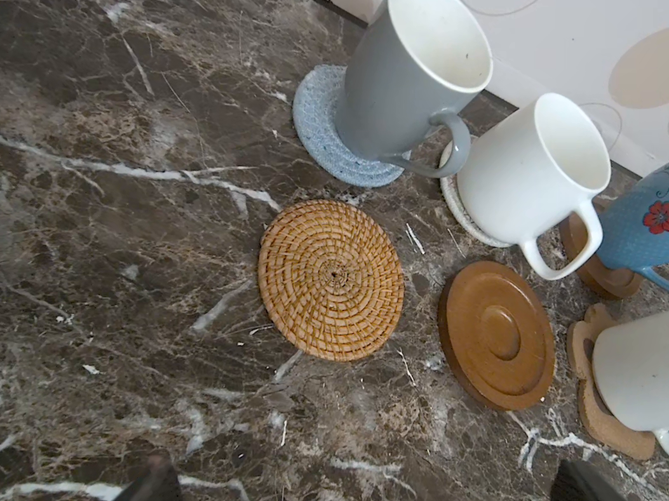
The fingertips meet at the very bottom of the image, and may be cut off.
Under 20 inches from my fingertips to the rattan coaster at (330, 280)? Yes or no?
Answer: Yes
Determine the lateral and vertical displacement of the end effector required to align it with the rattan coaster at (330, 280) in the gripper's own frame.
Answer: Left by 0.9 inches and down by 2.3 inches
